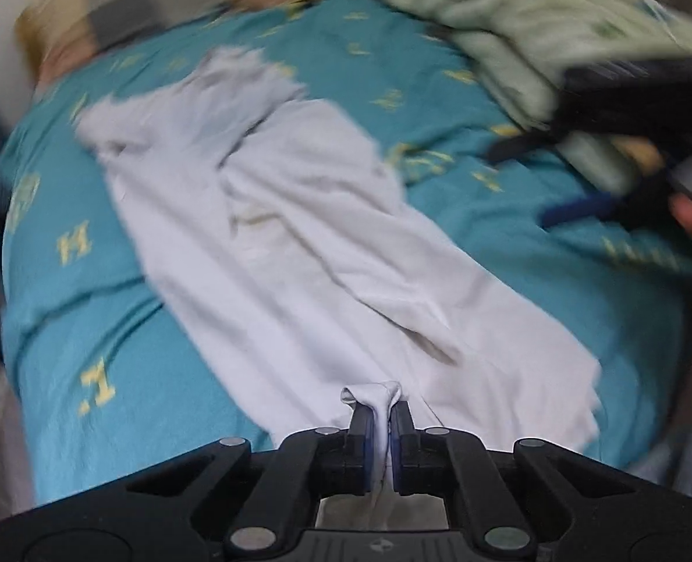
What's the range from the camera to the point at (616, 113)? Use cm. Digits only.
17.5

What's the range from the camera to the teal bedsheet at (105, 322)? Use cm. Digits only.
33.2

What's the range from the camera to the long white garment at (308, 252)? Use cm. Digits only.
35.5

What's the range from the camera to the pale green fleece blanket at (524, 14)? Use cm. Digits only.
46.7

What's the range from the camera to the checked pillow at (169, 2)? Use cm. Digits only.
82.1

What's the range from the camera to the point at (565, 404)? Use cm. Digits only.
24.8

